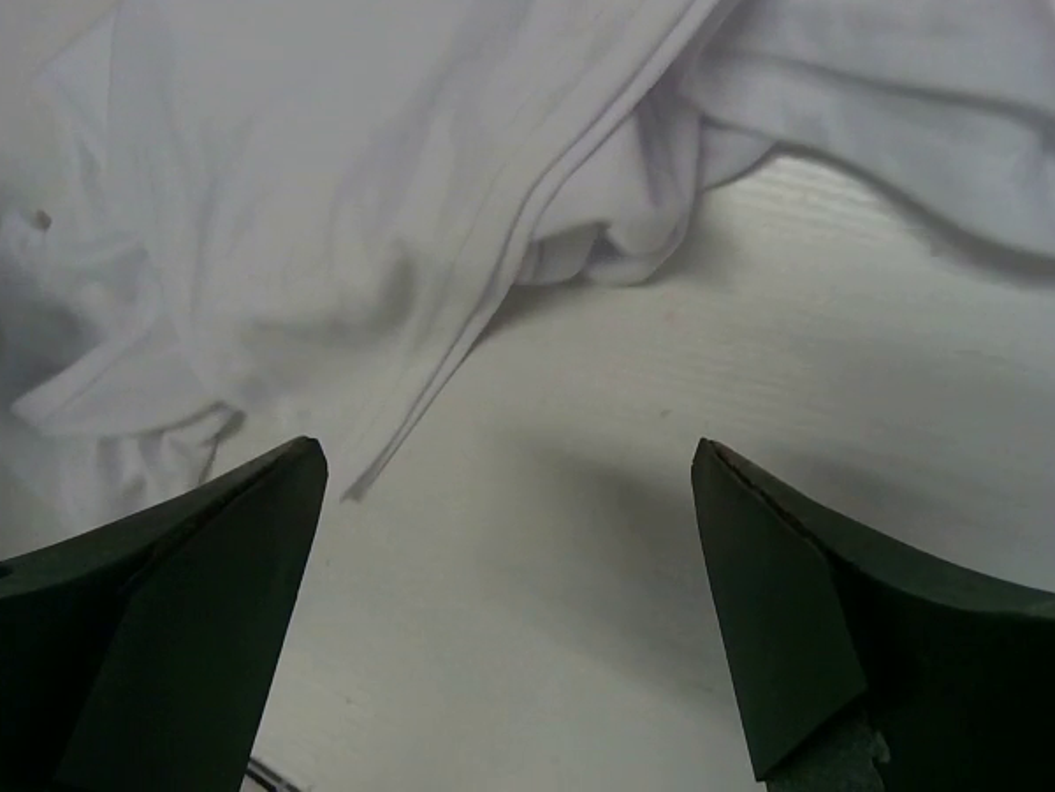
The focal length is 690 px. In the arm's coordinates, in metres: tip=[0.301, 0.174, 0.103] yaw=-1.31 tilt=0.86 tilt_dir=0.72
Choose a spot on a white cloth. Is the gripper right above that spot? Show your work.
White cloth: pixel (327, 145)
Going straight down, the gripper lands at: (642, 397)
Gap right in the image ≈ -0.129 m
Gap up in the image ≈ 0.090 m
Image right, in the arm's axes = (cos(yaw), sin(yaw)) = (cos(-1.31), sin(-1.31)) = (0.258, -0.966)
Image up, in the arm's axes = (-sin(yaw), cos(yaw)) = (0.966, 0.258)
Move = gap right · image right + gap up · image up = -0.129 · (0.258, -0.966) + 0.090 · (0.966, 0.258) = (0.054, 0.148) m
Target = tip + move = (0.301, 0.174) + (0.054, 0.148) = (0.355, 0.322) m
Length of the move = √(0.054² + 0.148²) = 0.158 m
Lined up (within 0.02 m)? 0.158 ≥ 0.02, so no
